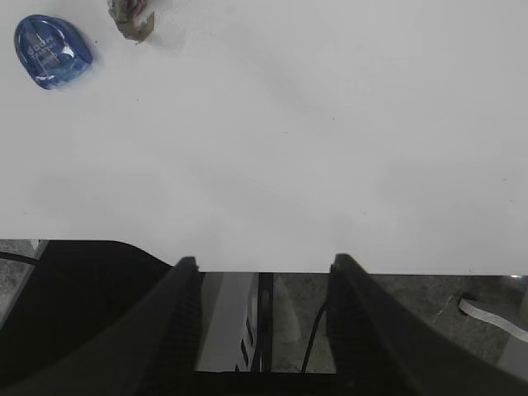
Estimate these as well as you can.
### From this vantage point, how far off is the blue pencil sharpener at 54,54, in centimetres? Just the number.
24.3

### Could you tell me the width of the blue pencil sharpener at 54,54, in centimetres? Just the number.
3.7

